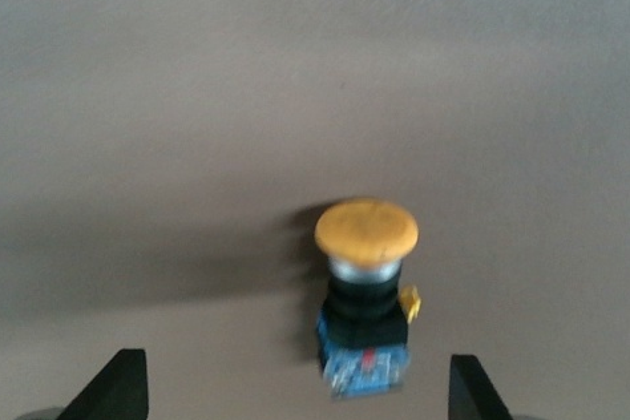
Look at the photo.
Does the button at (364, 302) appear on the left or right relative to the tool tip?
right

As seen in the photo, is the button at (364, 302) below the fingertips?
no

